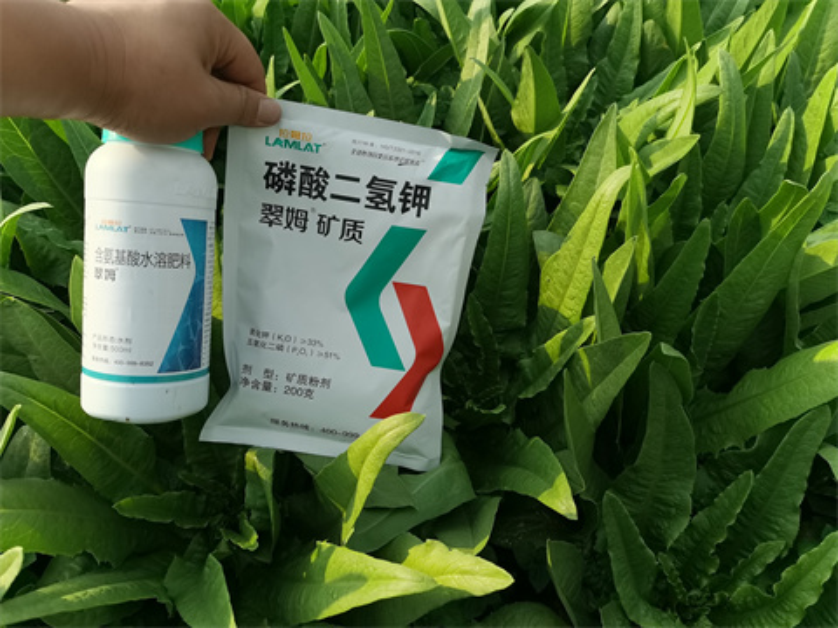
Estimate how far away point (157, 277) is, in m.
0.345
